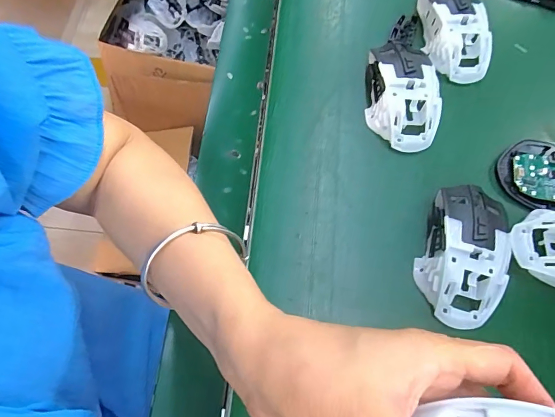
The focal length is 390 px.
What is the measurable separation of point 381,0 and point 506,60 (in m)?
0.18

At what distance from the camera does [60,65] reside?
233 mm

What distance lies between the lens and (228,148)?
0.36m

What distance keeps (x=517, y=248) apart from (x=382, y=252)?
0.352ft

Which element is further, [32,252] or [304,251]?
[304,251]

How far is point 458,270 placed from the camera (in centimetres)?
29.6

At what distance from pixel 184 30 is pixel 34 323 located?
79.7cm

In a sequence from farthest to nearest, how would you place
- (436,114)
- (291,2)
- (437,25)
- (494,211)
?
1. (291,2)
2. (437,25)
3. (436,114)
4. (494,211)

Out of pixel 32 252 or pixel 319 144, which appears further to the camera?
pixel 319 144

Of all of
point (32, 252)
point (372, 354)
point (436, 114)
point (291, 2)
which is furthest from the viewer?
point (291, 2)

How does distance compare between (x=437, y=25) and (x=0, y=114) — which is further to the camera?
(x=437, y=25)

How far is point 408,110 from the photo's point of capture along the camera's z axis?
1.161 ft

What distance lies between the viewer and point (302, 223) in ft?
1.10

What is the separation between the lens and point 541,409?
0.15m

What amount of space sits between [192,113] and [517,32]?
1.946 ft

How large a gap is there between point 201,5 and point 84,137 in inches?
28.27

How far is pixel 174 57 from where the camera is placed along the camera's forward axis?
85.3cm

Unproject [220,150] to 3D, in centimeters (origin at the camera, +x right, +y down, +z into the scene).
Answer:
(-5.2, -5.3, 35.7)

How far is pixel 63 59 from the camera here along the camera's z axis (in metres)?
0.24

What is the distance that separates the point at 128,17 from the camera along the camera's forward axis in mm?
829

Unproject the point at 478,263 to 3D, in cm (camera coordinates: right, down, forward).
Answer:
(15.1, 4.1, 29.5)

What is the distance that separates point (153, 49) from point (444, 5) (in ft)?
2.01

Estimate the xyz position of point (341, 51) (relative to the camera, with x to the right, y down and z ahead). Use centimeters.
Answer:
(6.7, -16.3, 40.9)
